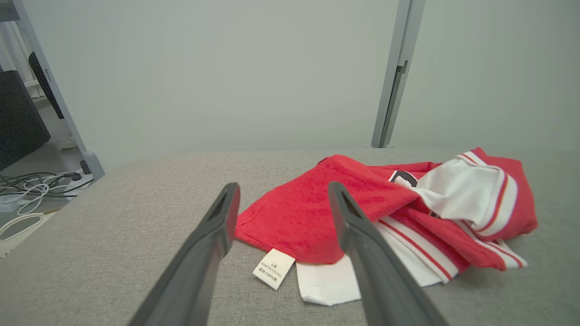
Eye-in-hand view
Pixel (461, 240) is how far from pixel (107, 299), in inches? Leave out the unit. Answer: 11.9
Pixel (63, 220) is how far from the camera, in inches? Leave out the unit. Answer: 11.0
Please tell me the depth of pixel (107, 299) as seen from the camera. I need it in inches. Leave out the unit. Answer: 7.2
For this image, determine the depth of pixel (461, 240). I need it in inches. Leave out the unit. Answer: 7.1
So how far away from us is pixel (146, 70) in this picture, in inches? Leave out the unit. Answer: 23.7
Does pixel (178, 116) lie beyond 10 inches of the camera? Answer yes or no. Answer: Yes.
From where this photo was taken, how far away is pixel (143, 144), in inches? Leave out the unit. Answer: 28.5
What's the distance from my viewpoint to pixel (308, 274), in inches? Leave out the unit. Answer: 7.7
